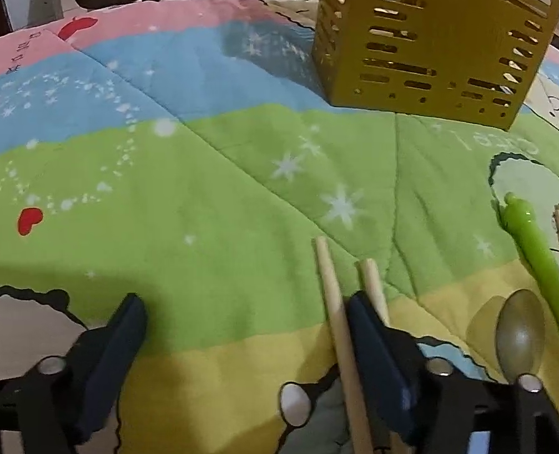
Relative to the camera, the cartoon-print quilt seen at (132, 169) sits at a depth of 5.8 inches.
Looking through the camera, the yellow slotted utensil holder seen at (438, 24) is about 6.1 inches away.
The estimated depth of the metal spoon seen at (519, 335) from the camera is 4.1 inches.
